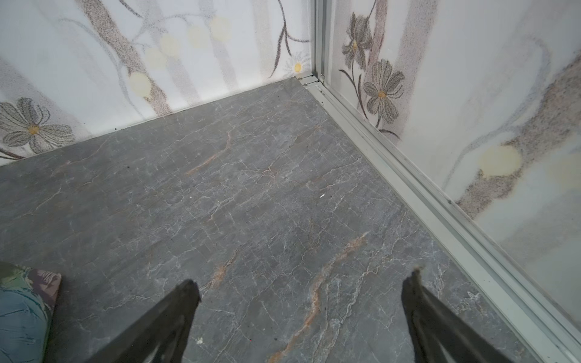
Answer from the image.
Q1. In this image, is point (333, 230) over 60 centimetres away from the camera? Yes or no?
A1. no

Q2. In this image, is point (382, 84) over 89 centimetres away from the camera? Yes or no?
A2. no

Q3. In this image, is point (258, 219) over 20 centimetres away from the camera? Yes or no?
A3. yes

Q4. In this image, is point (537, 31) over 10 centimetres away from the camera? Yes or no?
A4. yes

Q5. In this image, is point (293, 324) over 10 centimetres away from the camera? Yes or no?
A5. yes

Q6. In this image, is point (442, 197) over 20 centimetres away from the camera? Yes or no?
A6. yes

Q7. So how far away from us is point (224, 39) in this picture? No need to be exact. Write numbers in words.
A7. forty-two centimetres

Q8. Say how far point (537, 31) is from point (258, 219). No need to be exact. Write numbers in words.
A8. thirty-three centimetres

